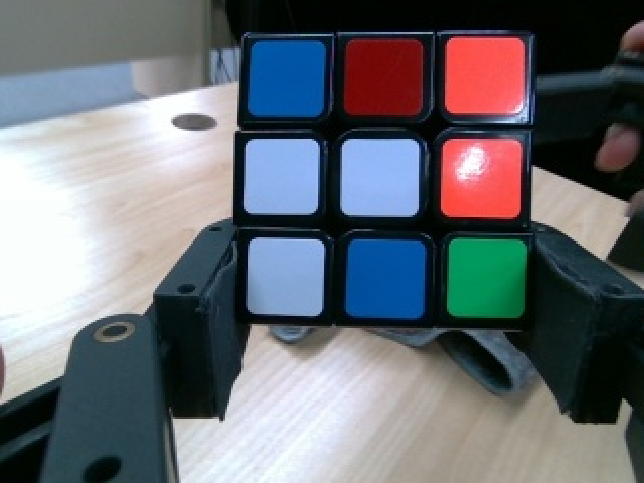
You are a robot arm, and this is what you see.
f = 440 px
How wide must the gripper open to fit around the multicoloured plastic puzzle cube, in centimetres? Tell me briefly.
Best guess: 6.0 centimeters.
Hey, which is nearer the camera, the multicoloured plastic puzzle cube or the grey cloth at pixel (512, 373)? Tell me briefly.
That would be the multicoloured plastic puzzle cube.
